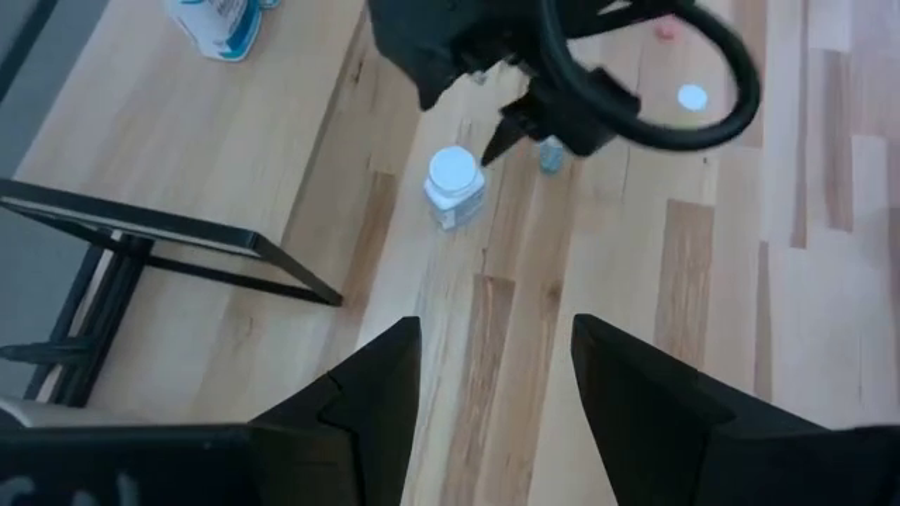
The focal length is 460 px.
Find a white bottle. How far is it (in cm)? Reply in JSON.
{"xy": [454, 184], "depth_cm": 37.1}
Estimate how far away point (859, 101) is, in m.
0.478
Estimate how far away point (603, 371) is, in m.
0.088
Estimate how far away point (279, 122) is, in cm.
31.5
